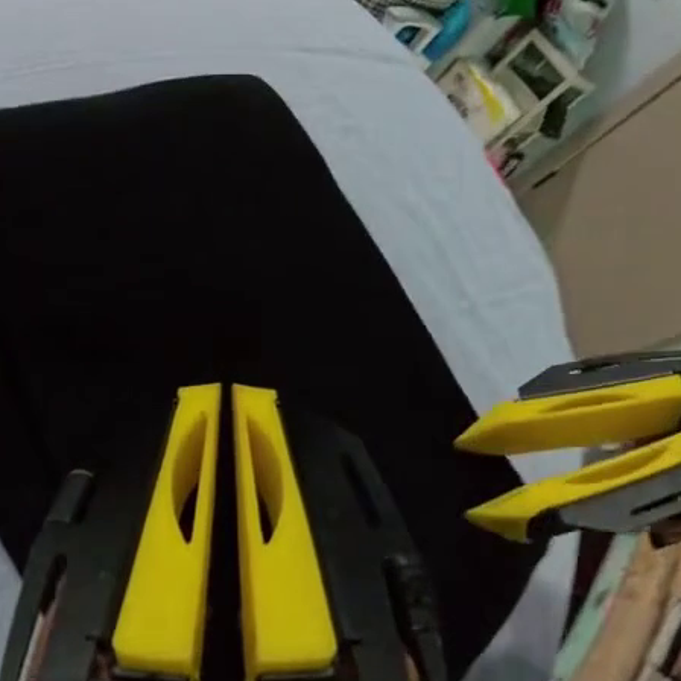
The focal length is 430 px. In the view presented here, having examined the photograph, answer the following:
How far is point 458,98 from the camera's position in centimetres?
175.6

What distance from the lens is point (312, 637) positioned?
59 mm

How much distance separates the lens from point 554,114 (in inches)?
67.61

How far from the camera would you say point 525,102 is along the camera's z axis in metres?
1.70

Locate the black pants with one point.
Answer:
(152, 266)

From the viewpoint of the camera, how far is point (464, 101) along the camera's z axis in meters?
1.75
